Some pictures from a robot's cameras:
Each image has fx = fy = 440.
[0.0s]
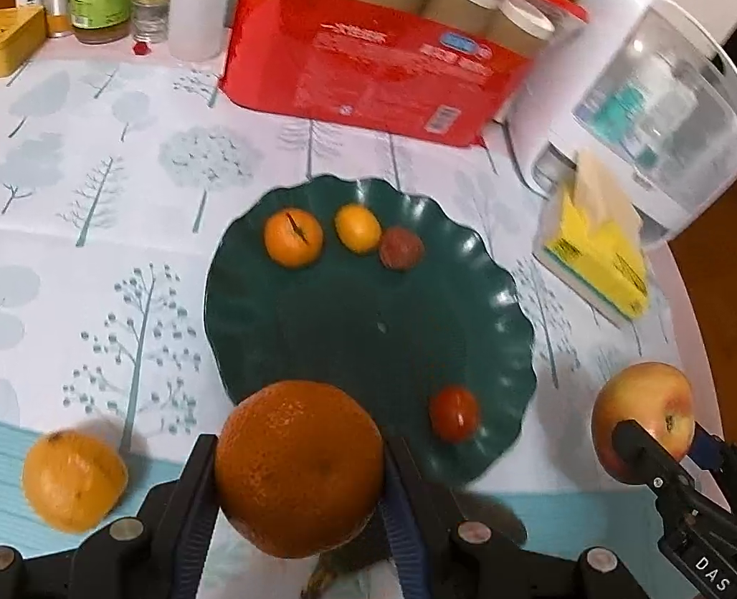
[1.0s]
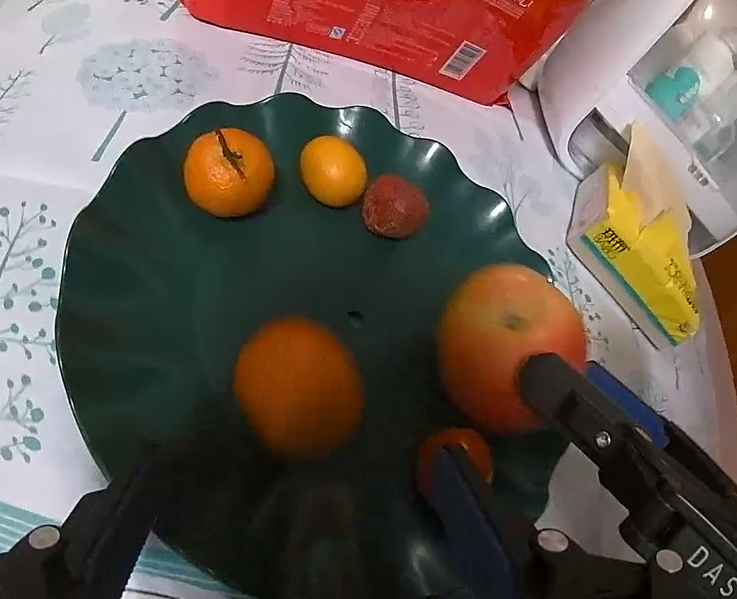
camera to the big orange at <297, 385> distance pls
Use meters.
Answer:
The depth is 0.134 m.
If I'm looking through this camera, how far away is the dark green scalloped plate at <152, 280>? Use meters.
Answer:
0.157 m from the camera.
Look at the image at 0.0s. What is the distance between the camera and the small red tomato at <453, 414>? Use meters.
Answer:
The depth is 0.266 m.
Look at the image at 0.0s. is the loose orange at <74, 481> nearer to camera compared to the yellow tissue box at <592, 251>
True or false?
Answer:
true
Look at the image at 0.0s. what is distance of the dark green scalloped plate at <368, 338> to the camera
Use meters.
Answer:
It's about 0.298 m away.
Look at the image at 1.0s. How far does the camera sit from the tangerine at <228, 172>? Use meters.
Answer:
Roughly 0.165 m from the viewpoint.
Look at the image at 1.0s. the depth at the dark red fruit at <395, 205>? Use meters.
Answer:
That's 0.206 m.
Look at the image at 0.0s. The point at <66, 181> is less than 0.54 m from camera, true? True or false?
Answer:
true
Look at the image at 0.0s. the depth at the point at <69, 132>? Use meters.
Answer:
0.301 m from the camera.
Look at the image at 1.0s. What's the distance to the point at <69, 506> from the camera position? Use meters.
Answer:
That's 0.116 m.
